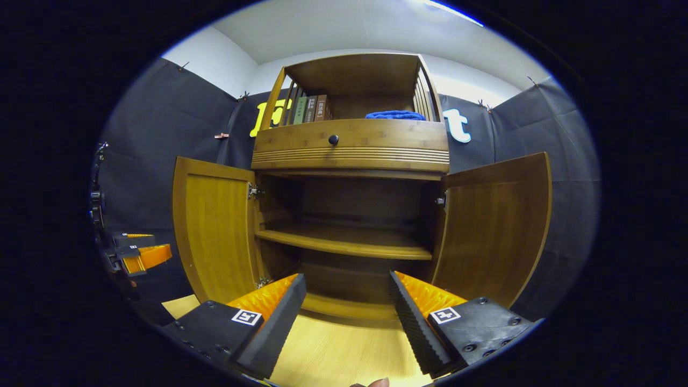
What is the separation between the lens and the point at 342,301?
0.516 metres

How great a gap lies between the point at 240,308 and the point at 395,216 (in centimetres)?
72.2

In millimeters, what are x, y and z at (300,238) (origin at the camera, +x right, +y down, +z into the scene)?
(-134, 136, 483)

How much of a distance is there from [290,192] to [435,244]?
566 millimetres

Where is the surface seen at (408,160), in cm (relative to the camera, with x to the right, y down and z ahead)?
(14.5, -9.8, 37.0)

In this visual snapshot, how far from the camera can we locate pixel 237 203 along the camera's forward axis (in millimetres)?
402

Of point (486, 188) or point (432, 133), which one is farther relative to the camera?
point (432, 133)

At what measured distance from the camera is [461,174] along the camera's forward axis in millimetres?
280

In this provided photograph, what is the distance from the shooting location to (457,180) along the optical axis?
11.67 inches

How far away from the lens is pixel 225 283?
1.052 feet

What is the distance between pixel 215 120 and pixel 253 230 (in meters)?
0.940

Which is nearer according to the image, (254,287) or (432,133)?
(432,133)

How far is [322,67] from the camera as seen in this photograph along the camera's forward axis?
0.531m

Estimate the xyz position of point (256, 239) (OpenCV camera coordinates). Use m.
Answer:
(-0.281, 0.148, 0.474)

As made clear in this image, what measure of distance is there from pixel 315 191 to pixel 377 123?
491 mm

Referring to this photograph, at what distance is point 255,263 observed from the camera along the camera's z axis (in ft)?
1.521

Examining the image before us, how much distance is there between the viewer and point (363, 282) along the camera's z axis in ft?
2.174

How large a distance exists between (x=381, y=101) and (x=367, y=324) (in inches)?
45.15

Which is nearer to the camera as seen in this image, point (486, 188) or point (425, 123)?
point (486, 188)

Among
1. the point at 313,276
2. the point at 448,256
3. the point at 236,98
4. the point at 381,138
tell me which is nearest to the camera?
the point at 448,256

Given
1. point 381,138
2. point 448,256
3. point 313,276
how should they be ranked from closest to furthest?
1. point 448,256
2. point 381,138
3. point 313,276

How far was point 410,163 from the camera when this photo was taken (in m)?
0.368

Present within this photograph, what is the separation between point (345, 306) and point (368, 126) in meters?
0.638
